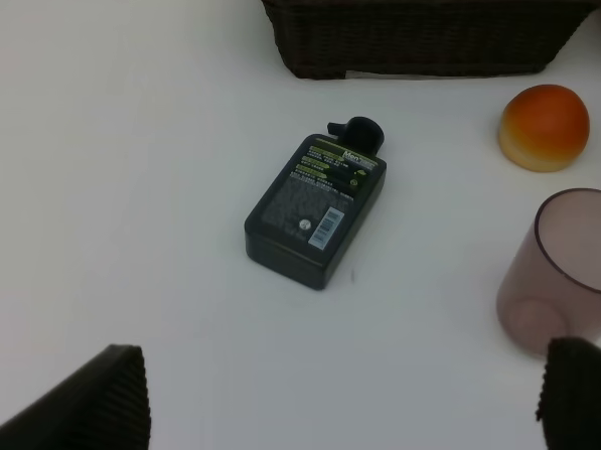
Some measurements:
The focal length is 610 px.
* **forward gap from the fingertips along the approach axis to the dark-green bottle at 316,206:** 273 millimeters
